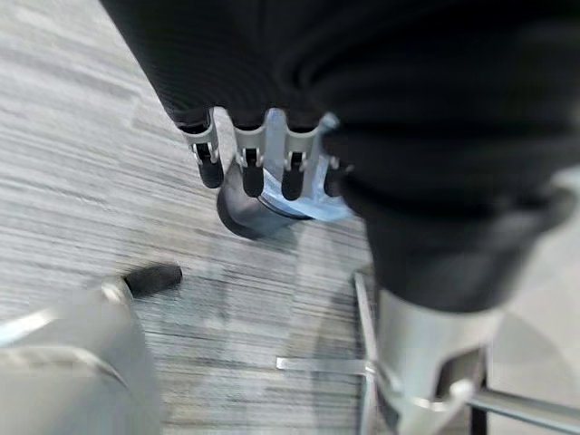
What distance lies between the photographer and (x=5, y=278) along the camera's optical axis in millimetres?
463

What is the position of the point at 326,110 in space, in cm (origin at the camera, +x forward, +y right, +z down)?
(6.1, 0.7, -2.7)

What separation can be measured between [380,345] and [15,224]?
646 millimetres

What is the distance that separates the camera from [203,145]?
0.490 ft

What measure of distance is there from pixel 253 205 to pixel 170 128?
0.841 feet

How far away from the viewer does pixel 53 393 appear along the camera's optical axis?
0.170 metres

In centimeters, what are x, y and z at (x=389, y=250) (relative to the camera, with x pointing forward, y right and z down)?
(5.7, 1.9, 0.3)

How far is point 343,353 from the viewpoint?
0.664m

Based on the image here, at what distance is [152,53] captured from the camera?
65 millimetres

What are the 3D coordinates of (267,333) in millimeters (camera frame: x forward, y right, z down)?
(607, -61, 213)

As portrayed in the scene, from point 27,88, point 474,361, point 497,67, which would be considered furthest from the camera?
point 27,88

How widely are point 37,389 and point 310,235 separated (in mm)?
558

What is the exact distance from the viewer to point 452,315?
0.183 feet

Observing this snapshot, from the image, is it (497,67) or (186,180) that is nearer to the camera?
(497,67)

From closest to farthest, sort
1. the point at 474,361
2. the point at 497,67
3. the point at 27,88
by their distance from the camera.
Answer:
the point at 497,67
the point at 474,361
the point at 27,88

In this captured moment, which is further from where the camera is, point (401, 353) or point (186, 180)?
point (186, 180)

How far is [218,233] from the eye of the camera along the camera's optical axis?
1.972 feet

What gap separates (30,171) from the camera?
0.500 metres

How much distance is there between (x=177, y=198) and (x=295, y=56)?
58.3cm

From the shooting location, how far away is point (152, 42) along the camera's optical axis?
0.200 ft

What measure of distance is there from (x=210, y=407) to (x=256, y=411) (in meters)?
0.092

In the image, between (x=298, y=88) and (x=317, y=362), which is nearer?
(x=298, y=88)
